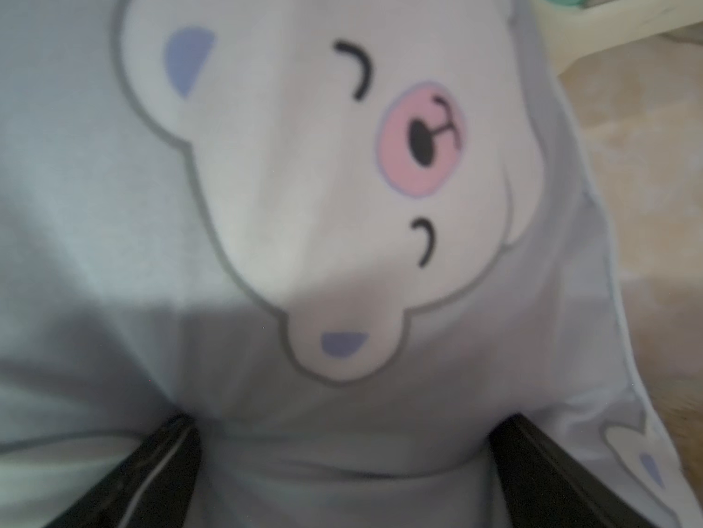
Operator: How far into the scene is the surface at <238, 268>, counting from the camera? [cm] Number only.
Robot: 6.1
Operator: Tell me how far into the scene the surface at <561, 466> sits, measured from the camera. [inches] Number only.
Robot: 2.8
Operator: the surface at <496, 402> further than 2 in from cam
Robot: yes
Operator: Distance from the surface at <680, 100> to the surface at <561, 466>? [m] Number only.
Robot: 0.199
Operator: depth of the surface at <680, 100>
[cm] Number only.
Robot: 16.5
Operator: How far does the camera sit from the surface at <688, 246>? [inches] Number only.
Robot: 6.4
